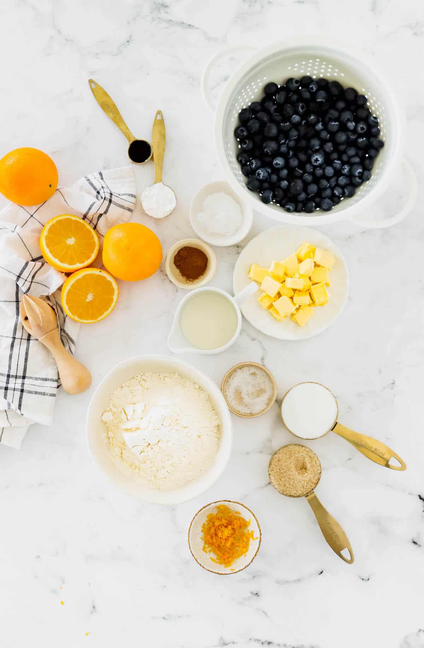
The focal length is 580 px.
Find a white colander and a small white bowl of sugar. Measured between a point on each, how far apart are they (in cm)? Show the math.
White colander: pixel (316, 68), depth: about 64.3 cm
Small white bowl of sugar: pixel (220, 214), depth: about 71.8 cm
Difference across the image: about 18.2 cm
Depth difference = 71.8 - 64.3 = 7.5 cm
Total distance = sqrt(difference across the image^2 + depth difference^2) = sqrt(18.2^2 + 7.5^2) = 19.7 cm
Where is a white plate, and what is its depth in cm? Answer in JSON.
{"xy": [278, 252], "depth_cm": 73.8}
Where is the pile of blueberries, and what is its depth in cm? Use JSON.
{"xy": [308, 144], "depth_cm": 64.7}
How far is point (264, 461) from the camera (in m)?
0.74
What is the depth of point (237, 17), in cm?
74.2
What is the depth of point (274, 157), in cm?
64.9
